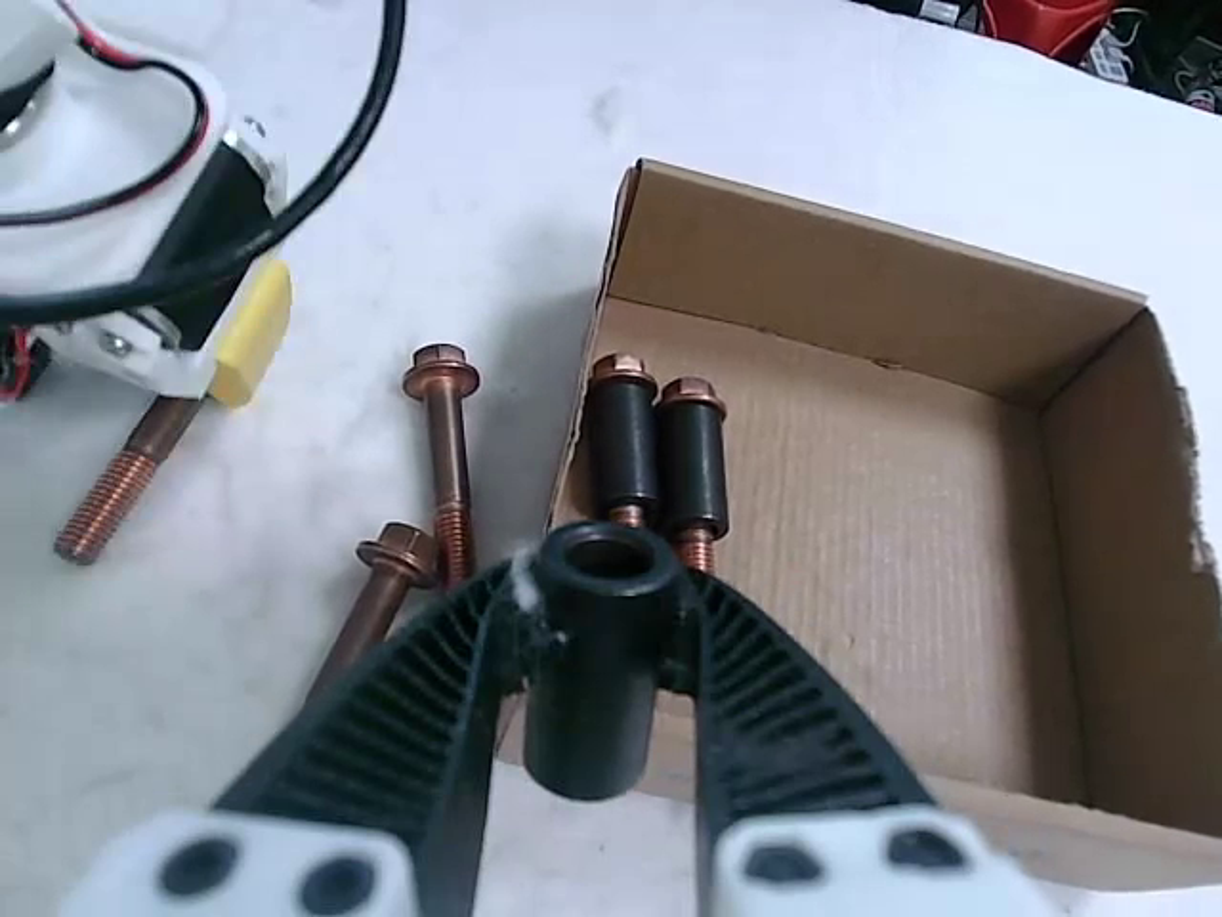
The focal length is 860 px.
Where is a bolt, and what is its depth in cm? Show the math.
Position in the image: (440, 381)
Edge pixels: (441, 344), (441, 553)
Apparent size = 553 - 344 = 209 px
Actual size ~ 5.7 cm
Depth = focal length * actual size / apparent size = 860 * 5.7 / 209 = 23.5 cm
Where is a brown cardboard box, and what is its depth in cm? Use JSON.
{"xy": [961, 434], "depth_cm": 26.8}
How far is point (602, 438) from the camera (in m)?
0.224
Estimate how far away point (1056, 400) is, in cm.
27.2
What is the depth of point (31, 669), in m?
0.185
